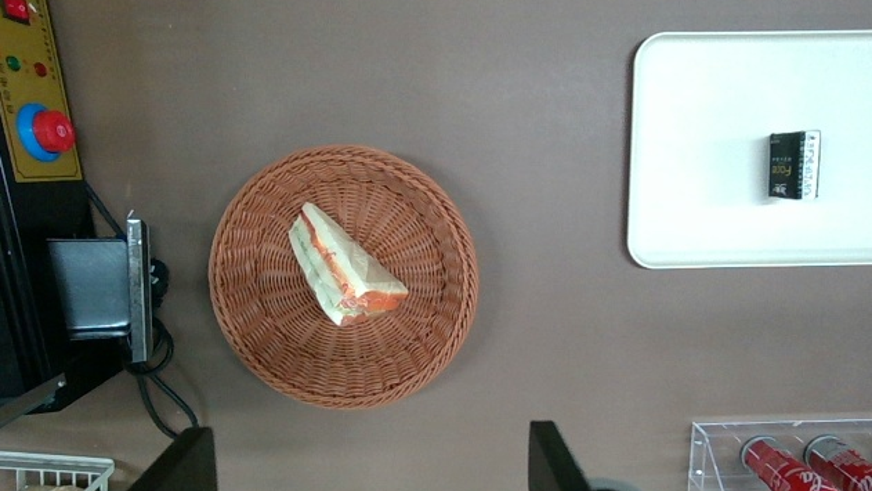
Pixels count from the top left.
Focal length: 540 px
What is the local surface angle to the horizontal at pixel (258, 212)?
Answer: 56 deg
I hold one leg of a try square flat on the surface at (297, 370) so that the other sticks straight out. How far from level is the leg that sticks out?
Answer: 37 deg
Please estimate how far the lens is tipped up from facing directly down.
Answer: 9 deg
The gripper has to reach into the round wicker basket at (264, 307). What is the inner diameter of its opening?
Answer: 27.5cm
